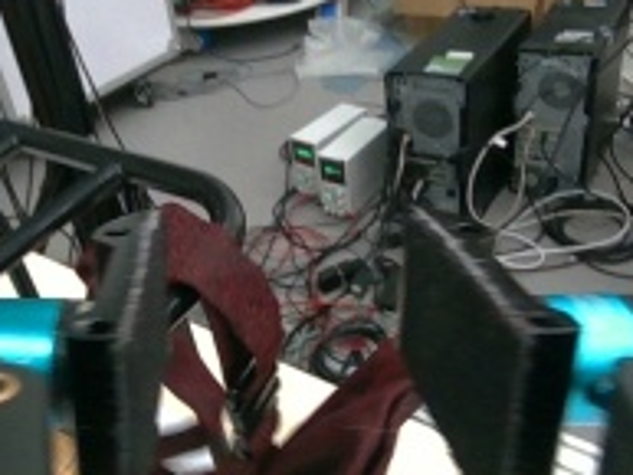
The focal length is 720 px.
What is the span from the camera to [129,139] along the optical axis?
222.7cm

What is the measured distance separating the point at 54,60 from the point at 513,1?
152.5cm

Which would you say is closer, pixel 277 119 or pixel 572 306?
pixel 572 306

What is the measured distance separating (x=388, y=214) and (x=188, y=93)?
1156mm

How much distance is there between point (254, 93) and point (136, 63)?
0.43m

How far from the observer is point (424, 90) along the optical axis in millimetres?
1433

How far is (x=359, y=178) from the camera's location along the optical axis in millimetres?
1665

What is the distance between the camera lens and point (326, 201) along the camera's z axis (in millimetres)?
1713

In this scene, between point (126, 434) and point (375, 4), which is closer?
point (126, 434)

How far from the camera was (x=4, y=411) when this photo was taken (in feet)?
0.20

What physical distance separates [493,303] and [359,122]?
170.0cm

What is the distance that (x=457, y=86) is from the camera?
4.568 ft

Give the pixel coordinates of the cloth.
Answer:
(241, 325)

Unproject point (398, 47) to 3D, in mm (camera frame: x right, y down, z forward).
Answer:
(278, -671, 2586)

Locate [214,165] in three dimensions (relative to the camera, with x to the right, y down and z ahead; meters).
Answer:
(-0.294, -0.205, 2.018)

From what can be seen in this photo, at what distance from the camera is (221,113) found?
2.31 m

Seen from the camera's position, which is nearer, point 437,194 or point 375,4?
point 437,194

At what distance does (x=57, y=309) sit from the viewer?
81 mm
